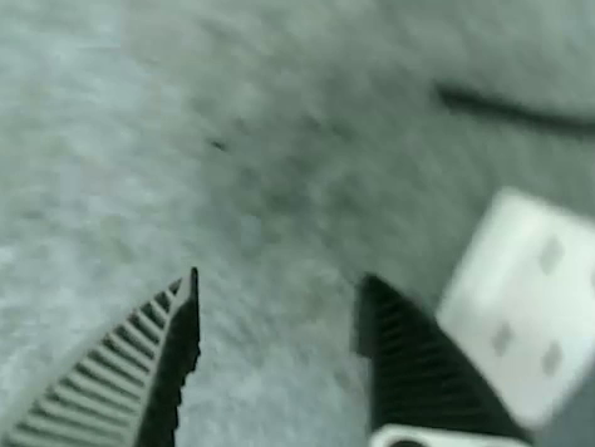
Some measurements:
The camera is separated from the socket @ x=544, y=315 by 15.1 centimeters.
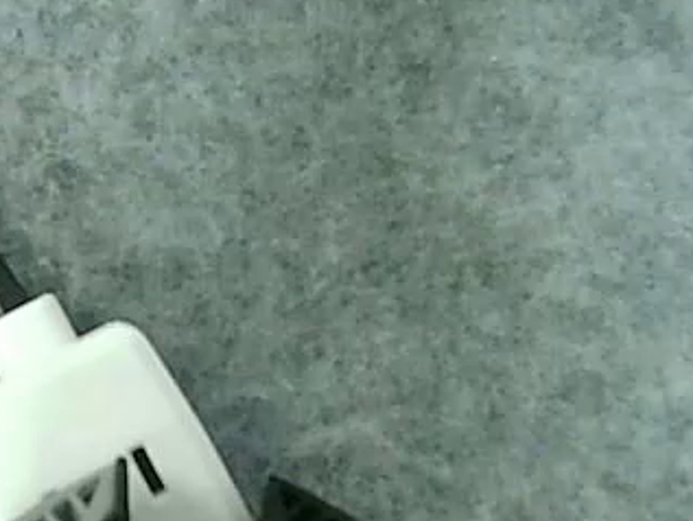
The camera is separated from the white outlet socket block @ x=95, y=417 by 12.3 centimeters.
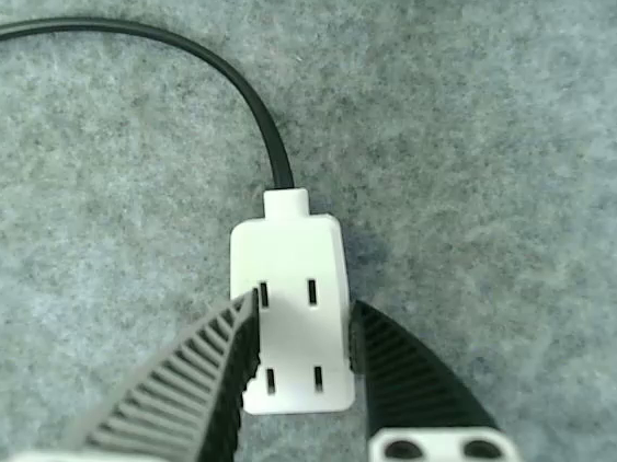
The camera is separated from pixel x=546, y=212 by 14.5 centimeters.
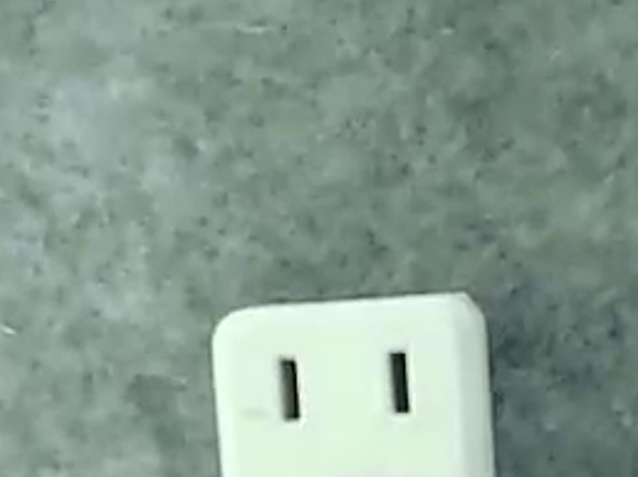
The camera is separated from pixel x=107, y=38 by 14.6 centimeters.
